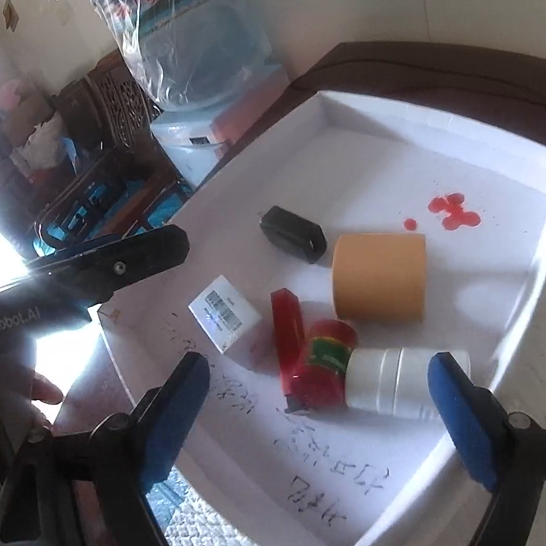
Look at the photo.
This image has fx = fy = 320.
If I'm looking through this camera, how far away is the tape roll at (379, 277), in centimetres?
It's 14.8 centimetres away.

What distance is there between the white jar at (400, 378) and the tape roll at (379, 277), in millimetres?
Approximately 48 millimetres.

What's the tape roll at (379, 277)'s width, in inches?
1.8 inches wide.

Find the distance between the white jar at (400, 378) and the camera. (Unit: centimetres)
Around 13.0 centimetres.

